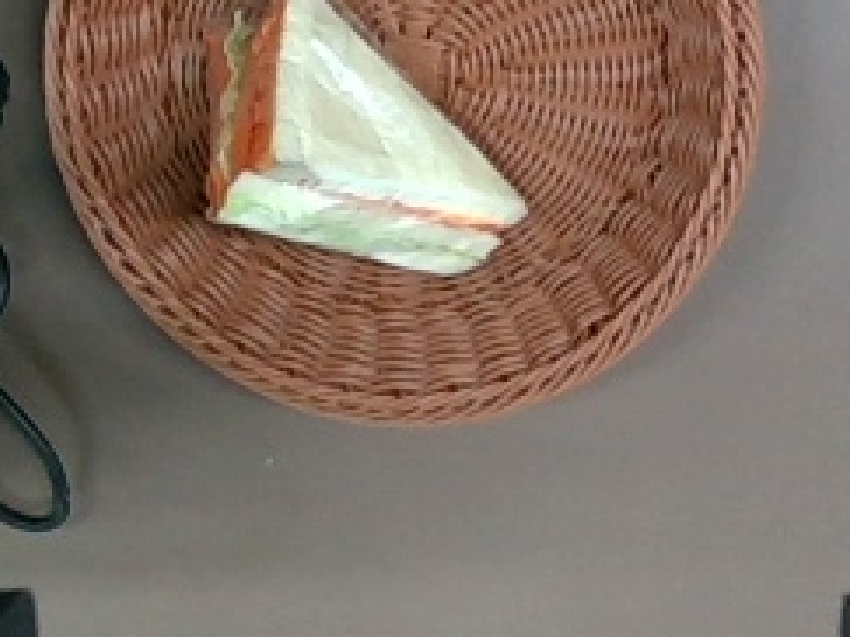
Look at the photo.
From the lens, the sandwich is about 50.1 centimetres away.
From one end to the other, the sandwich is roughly 12.8 centimetres.
